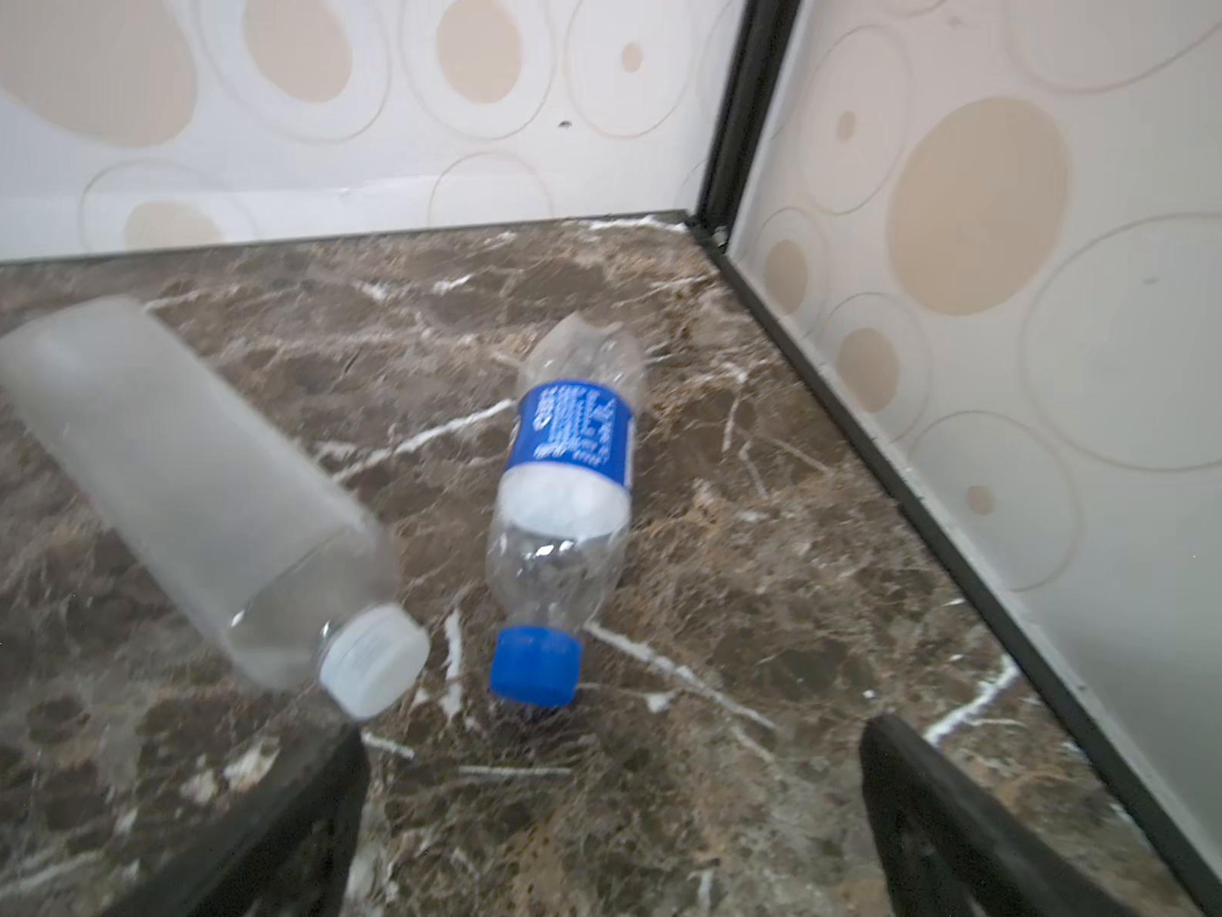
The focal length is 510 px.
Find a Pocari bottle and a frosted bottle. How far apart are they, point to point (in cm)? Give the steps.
Pocari bottle: at (560, 520), depth ≈ 19.4 cm
Frosted bottle: at (265, 552), depth ≈ 16.7 cm
Difference in the image plane ≈ 9.4 cm
Depth difference = 19.4 − 16.7 = 2.7 cm
Total distance = √(difference in the image plane² + depth difference²) = √(9.4² + 2.7²) = 9.8 cm
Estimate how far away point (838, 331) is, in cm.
39.0
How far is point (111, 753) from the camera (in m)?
0.173
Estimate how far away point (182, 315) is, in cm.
30.1
